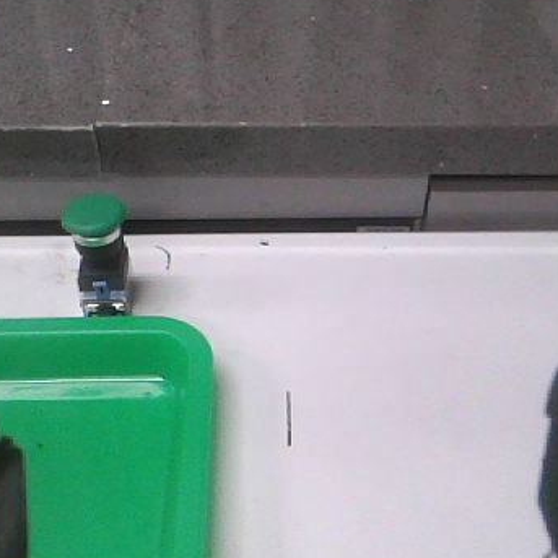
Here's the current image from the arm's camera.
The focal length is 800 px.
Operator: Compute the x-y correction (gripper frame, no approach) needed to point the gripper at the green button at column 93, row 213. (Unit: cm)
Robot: Left: 10.5 centimeters; down: 8.1 centimeters
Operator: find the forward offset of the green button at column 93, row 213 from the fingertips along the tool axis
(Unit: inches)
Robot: 14.0 inches
